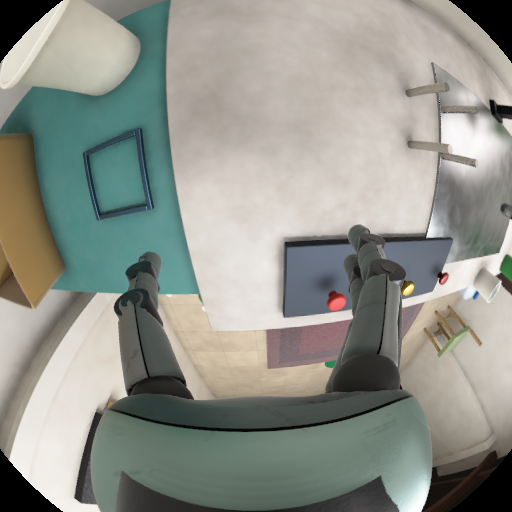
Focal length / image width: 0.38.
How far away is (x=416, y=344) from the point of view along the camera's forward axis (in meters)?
2.168

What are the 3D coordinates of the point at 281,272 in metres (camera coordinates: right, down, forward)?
(0.036, 0.024, 0.274)

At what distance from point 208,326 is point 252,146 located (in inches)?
66.11

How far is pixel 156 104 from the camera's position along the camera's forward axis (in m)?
0.167

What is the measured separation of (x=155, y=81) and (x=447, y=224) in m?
0.517

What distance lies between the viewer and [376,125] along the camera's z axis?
0.171 meters

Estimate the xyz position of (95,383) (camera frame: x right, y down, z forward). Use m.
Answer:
(-0.821, 0.652, 0.587)

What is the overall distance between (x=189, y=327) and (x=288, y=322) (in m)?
1.573

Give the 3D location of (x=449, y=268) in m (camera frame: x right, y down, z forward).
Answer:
(0.450, 0.029, 0.287)

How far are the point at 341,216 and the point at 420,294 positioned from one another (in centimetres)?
27.5

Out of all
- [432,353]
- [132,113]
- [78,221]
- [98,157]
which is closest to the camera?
[132,113]

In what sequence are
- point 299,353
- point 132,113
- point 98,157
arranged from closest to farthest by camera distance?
1. point 132,113
2. point 98,157
3. point 299,353

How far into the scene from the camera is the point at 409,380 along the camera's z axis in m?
2.377

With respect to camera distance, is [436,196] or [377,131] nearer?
[377,131]

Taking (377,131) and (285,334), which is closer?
(377,131)

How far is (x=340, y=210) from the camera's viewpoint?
22.9 cm

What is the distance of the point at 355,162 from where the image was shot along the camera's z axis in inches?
7.79

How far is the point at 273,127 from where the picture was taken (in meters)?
0.180

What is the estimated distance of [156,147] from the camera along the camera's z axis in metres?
0.196

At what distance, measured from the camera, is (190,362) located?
1.949 metres

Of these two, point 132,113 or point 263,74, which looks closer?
point 263,74

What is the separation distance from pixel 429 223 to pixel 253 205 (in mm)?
298

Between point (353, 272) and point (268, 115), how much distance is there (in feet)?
0.599
